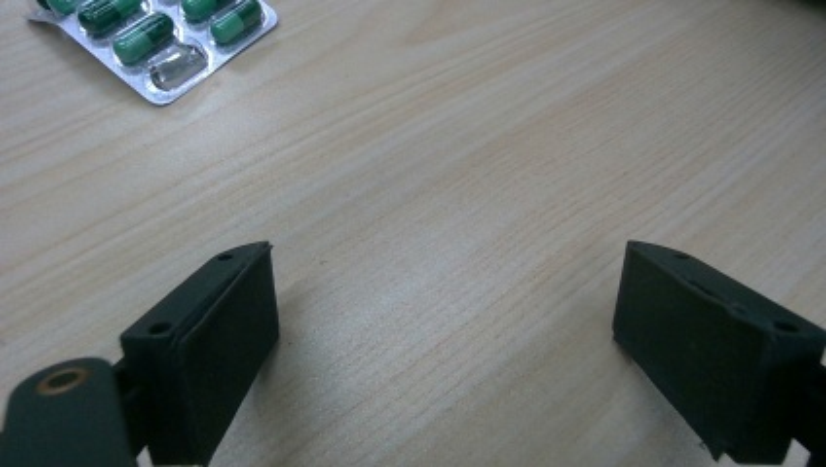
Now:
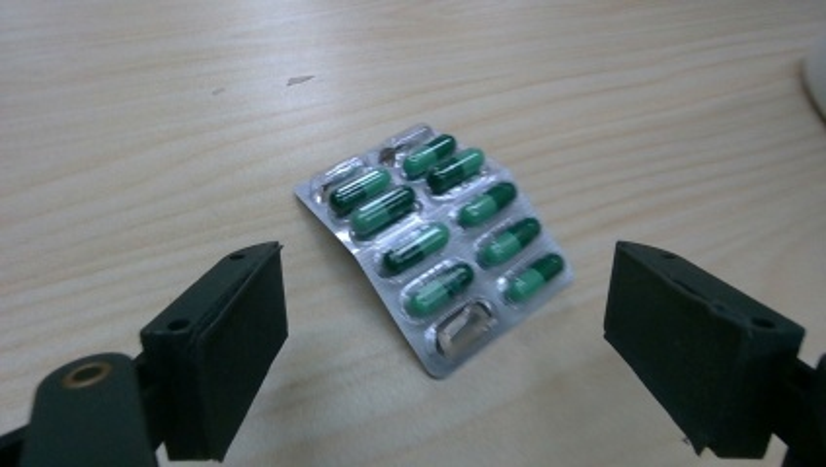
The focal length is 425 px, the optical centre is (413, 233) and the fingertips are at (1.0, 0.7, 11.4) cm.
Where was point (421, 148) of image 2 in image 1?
out of view
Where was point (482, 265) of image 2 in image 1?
[184, 18]
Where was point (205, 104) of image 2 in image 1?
out of view
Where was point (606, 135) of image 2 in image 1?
out of view
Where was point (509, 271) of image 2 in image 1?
[211, 18]
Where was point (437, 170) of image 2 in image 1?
out of view
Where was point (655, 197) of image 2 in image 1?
out of view
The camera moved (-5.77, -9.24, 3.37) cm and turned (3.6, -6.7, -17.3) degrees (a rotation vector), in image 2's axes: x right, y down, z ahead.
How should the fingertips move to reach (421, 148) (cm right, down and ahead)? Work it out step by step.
In image 1: out of view, so can't triangulate
Estimated depth ~ 14.1 cm
Right of the camera = (x - centre x) * depth / focal length = (421 - 413) * 14.1 / 425 = 0.3 cm
Down from the camera = (y - centre y) * depth / focal length = (148 - 233) * 14.1 / 425 = -2.8 cm
Offset = (right, down, depth) - fingertips = (0.3, -2.8, 14.1) - (1.0, 0.7, 11.4) = (-0.7, -3.5, 2.7) cm
Would closing now pinch that exact spot? no
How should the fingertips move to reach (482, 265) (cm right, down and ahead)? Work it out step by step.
In image 1: (184, 18)
Lens distortion: small
Corrected for the turn = (184, 18) rotated by (-3.6, 6.7, 17.3) degrees = (313, 12)
Parallax in y = 12 - 265 = -253 px
Pixels from centre = 12 - 233 = -221 px
Depth = (focal length * move down - pixels from centre * move ahead) / parallax = (425 * (-9.24) - (-221) * 3.37) / (-253) = (-3927 - (-744.77)) / (-253) = -3182.23 / (-253) = 12.6 cm
Right of the camera = (x - centre x) * depth / focal length = (482 - 413) * 12.6 / 425 = 2.0 cm
Down from the camera = (y - centre y) * depth / focal length = (265 - 233) * 12.6 / 425 = 0.9 cm
Offset = (right, down, depth) - fingertips = (2.0, 0.9, 12.6) - (1.0, 0.7, 11.4) = (1.0, 0.2, 1.2) cm
Would closing now pinch that exact spot? maybe
